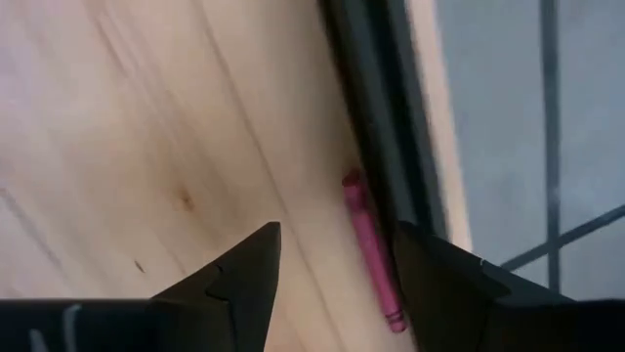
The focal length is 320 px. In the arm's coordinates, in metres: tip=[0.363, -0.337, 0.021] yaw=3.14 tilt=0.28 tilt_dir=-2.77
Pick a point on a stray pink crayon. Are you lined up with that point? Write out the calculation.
Stray pink crayon: pixel (372, 244)
Spot straight below the gripper: (325, 215)
Gap right in the image: about 0.015 m
Gap up in the image: about -0.009 m
Image right, in the arm's axes = (cos(yaw), sin(yaw)) = (cos(3.14), sin(3.14)) = (-1.000, 0.002)
Image up, in the arm's axes = (-sin(yaw), cos(yaw)) = (-0.002, -1.000)
Move = gap right * image right + gap up * image up = 0.015 * (-1.000, 0.002) + (-0.009) * (-0.002, -1.000) = (-0.015, 0.009) m
New position = tip + move = (0.363, -0.337) + (-0.015, 0.009) = (0.348, -0.328) m
Distance to move = sqrt((-0.015)^2 + 0.009^2) = 0.017 m
Lined up (within 0.02 m)? 0.017 < 0.02, so yes
